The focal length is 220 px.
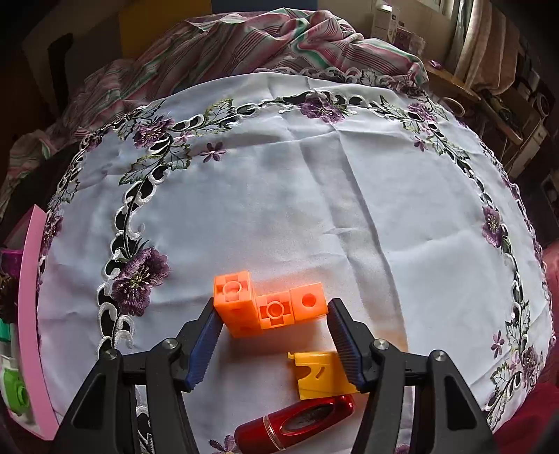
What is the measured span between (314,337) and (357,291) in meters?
0.044

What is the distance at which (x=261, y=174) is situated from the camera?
0.187 meters

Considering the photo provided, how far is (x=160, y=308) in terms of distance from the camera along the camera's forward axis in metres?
0.136

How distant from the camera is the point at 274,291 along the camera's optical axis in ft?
0.467

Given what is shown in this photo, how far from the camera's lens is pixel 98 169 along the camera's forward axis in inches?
8.00

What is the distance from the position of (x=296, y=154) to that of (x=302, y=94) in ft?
0.424

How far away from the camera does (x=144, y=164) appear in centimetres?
20.0

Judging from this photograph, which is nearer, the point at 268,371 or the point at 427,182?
the point at 268,371

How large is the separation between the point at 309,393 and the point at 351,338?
4.6 centimetres

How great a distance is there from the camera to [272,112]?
229mm

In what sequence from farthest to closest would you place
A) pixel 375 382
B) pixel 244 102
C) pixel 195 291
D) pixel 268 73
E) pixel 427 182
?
pixel 268 73, pixel 244 102, pixel 427 182, pixel 195 291, pixel 375 382

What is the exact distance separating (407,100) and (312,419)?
1.519 feet

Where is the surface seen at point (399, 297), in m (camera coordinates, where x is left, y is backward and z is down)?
(-0.092, -0.135, 0.039)

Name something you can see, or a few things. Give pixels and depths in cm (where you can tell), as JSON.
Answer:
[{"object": "white embroidered tablecloth", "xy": [297, 196], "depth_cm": 17.6}, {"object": "striped blanket", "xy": [244, 41]}, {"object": "red cylinder", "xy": [297, 422], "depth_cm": 8.6}]

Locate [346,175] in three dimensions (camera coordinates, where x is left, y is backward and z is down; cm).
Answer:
(-6.6, -18.4, -6.3)

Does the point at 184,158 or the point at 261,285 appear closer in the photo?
the point at 261,285

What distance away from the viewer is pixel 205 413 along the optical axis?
0.338 feet

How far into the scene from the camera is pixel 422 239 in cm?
15.7
